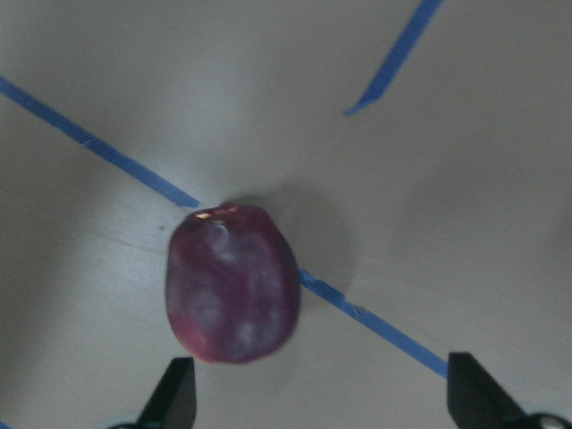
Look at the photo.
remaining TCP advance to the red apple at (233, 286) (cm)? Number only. 5.5
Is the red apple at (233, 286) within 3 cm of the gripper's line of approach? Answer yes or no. No.
